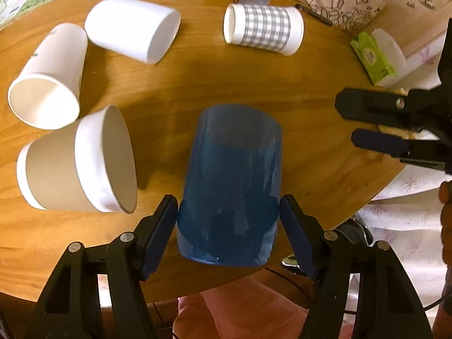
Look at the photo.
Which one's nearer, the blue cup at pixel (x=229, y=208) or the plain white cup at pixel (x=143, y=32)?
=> the blue cup
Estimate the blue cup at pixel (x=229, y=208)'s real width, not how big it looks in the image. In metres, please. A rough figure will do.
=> 0.06 metres
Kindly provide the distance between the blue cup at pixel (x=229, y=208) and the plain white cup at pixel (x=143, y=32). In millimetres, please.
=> 152 millimetres
